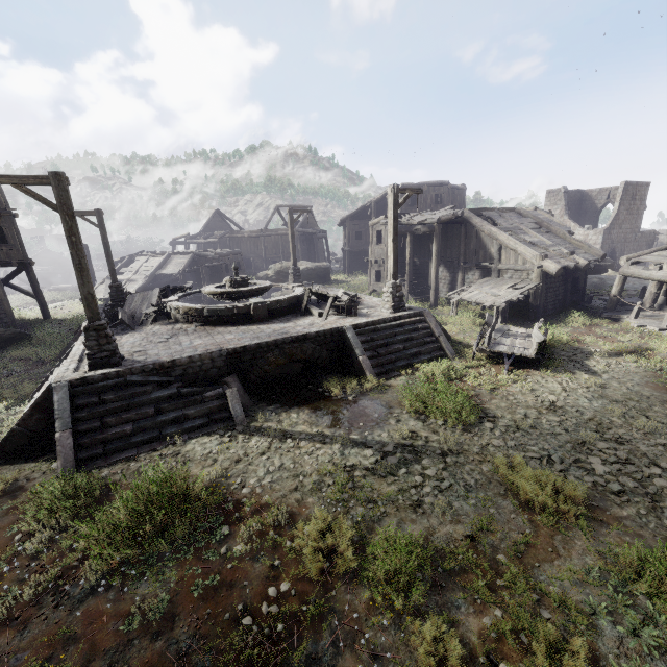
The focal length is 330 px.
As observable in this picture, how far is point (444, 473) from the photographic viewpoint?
663 cm

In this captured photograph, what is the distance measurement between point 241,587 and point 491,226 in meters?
19.8

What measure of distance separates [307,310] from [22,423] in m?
9.39

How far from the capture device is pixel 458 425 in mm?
8258

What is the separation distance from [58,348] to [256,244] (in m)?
29.4

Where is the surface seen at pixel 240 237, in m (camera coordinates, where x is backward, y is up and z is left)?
(-41.81, 12.09, 11.69)

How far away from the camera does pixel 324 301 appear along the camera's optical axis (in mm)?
16234

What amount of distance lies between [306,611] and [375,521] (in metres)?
1.68

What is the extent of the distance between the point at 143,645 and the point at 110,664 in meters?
0.34

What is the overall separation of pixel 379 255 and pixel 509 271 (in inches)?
364

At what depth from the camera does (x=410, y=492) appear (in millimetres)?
6227

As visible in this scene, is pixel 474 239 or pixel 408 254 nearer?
pixel 474 239

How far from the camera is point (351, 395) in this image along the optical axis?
33.0ft

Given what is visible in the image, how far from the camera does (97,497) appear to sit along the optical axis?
641 centimetres

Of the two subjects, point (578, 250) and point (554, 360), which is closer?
point (554, 360)

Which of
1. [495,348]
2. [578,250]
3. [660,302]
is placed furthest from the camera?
[578,250]

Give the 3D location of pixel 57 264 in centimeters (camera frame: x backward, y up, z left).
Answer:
(-6084, 1264, 5029)

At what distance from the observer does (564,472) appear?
655cm

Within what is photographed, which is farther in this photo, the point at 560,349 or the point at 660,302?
the point at 660,302

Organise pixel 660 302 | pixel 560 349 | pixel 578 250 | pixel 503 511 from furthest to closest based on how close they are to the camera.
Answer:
pixel 578 250 → pixel 660 302 → pixel 560 349 → pixel 503 511

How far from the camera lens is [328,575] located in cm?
484

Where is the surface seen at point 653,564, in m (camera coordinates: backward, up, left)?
(-4.52, -3.13, -4.35)

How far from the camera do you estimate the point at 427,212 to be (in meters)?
22.4
